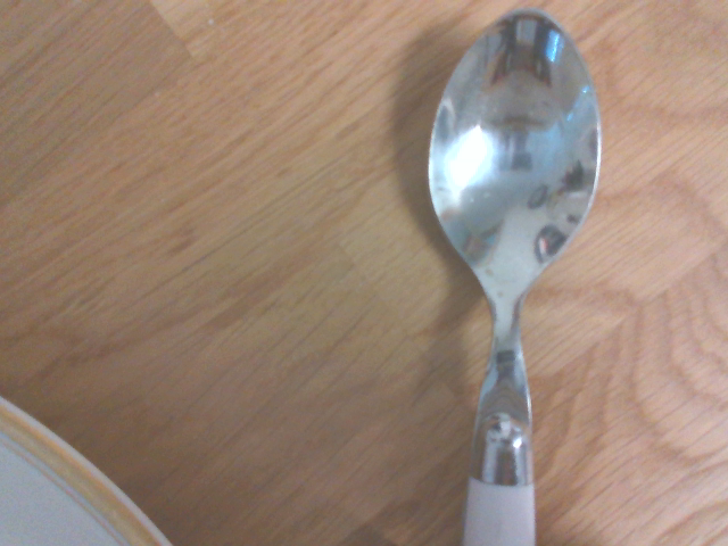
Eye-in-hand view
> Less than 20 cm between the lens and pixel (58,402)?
yes
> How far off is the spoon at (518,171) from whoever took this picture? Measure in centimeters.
The spoon at (518,171) sits about 13.4 cm away.
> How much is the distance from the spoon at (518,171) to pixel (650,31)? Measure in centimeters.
roughly 4.6 cm
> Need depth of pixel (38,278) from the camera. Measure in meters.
That's 0.144 m.
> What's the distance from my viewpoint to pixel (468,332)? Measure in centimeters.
Looks like 14.4 cm.
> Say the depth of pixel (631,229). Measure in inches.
Its depth is about 5.7 in.
